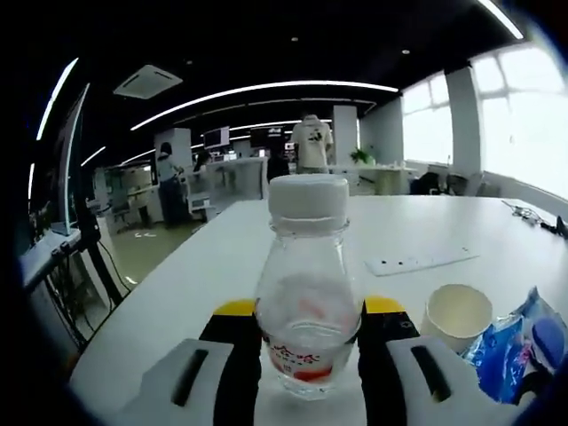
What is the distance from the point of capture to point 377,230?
0.467m

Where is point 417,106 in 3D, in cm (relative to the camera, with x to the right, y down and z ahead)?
(239.7, -233.8, 285.9)

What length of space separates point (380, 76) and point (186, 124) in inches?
225.36

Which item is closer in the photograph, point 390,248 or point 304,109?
point 390,248

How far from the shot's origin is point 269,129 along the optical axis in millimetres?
2887

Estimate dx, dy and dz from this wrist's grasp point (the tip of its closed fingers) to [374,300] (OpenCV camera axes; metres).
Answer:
(0.042, -0.005, -0.032)

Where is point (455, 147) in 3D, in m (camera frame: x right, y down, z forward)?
(2.407, -1.122, 2.062)

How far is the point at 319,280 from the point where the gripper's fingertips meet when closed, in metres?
0.061

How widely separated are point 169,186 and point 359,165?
129.78 inches

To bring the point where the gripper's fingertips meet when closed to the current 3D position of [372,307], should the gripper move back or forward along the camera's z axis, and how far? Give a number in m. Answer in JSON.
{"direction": "back", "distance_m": 0.039}

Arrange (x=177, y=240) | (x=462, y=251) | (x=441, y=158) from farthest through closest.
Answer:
(x=441, y=158) → (x=177, y=240) → (x=462, y=251)

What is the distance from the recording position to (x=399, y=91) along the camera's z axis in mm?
3223

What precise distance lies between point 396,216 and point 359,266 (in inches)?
13.19

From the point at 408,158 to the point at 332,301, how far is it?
14.709ft

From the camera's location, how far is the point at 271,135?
2901 mm

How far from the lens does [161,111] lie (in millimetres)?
3139

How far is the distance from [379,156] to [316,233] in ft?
18.825

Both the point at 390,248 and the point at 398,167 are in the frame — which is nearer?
the point at 390,248

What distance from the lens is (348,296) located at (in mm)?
77

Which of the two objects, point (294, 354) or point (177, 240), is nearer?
point (294, 354)

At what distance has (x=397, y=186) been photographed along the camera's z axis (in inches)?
114.89

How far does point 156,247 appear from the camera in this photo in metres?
2.097

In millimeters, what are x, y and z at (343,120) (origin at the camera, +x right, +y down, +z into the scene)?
(1210, -2889, 4873)

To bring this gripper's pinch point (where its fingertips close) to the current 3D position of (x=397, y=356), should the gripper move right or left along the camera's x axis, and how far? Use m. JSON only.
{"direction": "right", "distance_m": 0.036}

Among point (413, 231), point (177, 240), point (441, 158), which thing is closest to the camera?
point (413, 231)

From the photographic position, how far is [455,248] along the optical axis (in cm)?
32.6

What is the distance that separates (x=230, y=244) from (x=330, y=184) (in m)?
0.417
